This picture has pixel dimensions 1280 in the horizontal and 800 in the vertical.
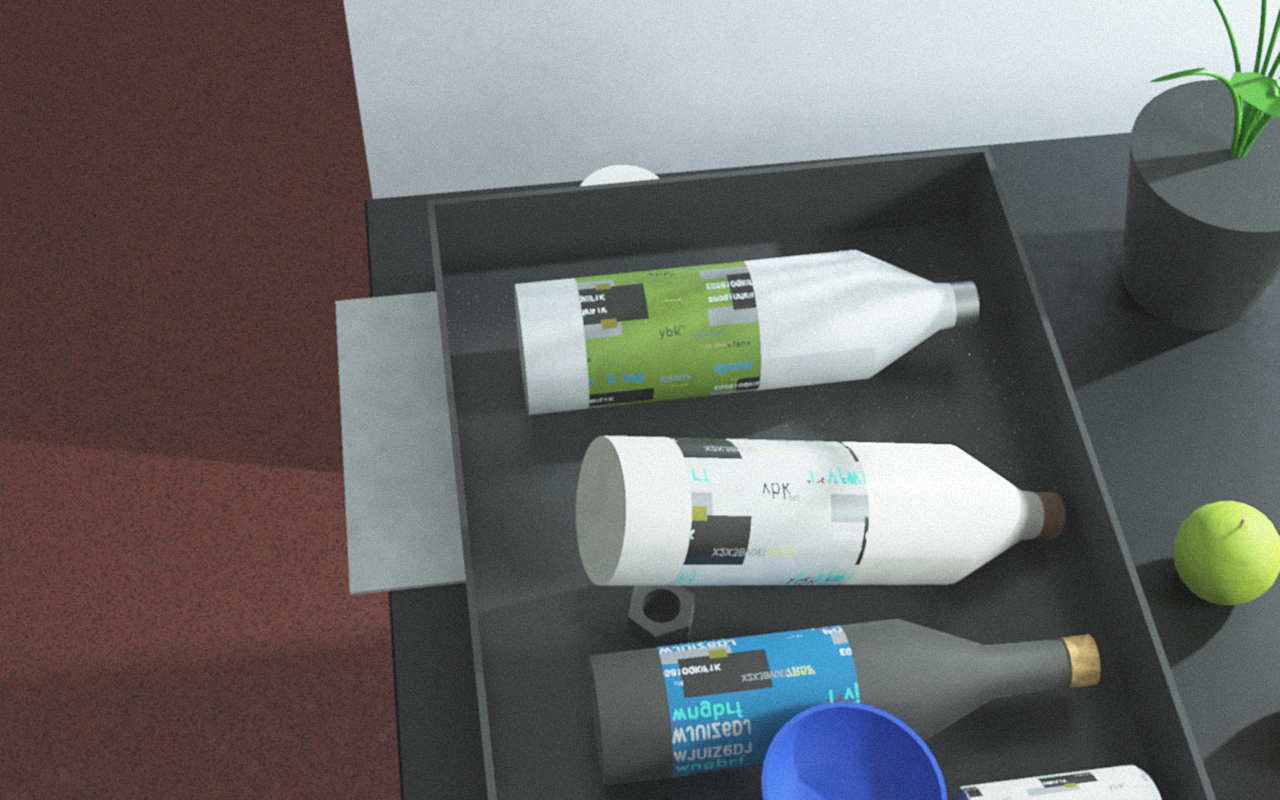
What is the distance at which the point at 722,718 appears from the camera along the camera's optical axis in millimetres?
1087

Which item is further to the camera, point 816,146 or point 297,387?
point 297,387

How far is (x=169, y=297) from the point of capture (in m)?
2.362

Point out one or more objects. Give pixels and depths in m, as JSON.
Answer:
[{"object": "nut", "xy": [657, 630], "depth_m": 1.175}]

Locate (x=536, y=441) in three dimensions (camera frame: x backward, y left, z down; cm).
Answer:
(-128.5, 7.0, 2.8)

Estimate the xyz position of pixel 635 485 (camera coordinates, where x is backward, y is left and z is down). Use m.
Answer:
(-1.085, 0.003, 0.049)

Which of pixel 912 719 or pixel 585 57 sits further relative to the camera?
pixel 585 57

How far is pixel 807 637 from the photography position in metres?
1.117

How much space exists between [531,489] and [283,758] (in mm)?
848

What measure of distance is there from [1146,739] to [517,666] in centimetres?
38.5

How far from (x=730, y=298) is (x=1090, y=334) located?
28.0 cm

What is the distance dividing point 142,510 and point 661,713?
4.050 feet

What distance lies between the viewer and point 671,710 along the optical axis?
108.5 centimetres

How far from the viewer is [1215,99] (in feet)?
4.303

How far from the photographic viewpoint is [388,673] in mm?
2051

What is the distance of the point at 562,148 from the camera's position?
5.901ft

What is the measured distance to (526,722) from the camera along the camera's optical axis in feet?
3.803

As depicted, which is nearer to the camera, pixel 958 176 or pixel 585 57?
pixel 958 176
